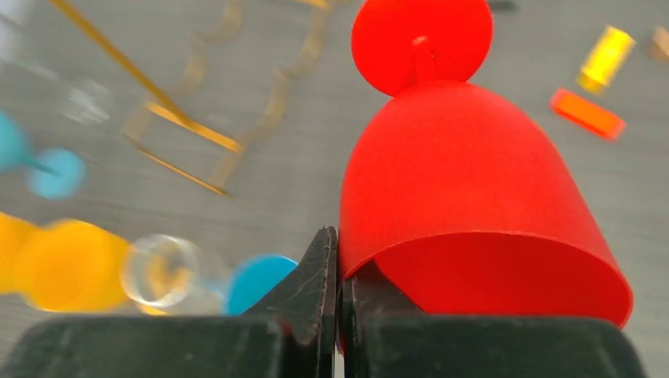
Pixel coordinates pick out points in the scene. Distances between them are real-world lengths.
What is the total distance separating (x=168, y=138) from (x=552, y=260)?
1.871 feet

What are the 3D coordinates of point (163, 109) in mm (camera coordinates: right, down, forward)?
(-241, -113, 627)

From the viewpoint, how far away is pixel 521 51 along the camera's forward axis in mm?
557

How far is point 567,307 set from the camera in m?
0.128

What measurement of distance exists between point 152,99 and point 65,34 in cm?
21.7

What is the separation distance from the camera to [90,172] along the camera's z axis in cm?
61.6

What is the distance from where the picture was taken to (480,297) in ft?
0.486

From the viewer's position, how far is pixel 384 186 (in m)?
0.114

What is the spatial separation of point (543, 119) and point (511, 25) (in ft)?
0.468

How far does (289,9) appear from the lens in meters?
0.644

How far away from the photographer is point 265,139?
1.911ft

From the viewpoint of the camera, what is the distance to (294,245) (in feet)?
1.739

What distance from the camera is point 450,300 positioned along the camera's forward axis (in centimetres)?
15.2

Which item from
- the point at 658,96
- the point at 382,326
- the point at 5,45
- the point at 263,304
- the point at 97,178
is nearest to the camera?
the point at 382,326

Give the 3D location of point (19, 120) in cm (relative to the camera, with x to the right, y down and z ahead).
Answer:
(-47.3, -10.3, 66.8)

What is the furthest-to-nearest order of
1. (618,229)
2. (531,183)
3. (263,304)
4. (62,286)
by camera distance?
1. (618,229)
2. (62,286)
3. (531,183)
4. (263,304)

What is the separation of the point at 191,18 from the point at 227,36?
0.074 meters

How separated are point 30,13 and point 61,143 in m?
0.267

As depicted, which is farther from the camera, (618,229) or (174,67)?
(174,67)

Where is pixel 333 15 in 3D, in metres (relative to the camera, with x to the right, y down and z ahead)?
(-0.001, -0.249, 0.627)

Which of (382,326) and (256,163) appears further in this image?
(256,163)

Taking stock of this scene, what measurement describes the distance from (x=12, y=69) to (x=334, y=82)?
0.524m

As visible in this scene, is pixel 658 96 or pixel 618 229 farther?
pixel 658 96
